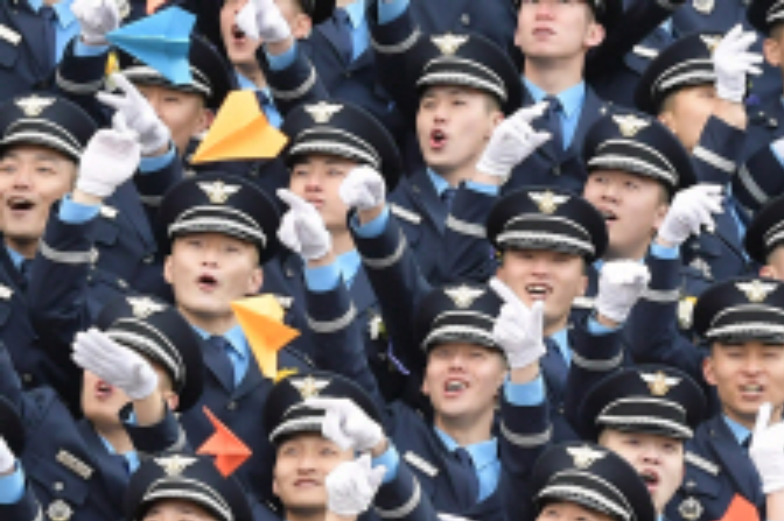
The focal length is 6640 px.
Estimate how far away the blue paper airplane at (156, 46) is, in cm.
2289.1
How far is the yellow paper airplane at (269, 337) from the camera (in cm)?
2048.4
